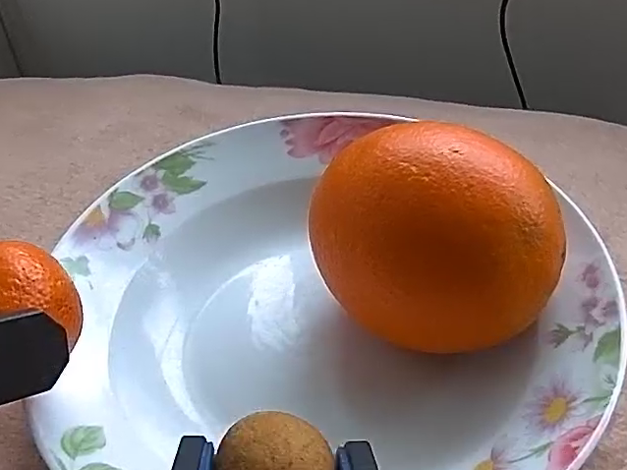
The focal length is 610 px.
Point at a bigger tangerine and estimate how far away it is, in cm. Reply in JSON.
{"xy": [435, 231], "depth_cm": 14.3}
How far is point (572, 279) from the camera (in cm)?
16.5
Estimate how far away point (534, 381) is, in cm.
15.2
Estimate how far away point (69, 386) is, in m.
0.165
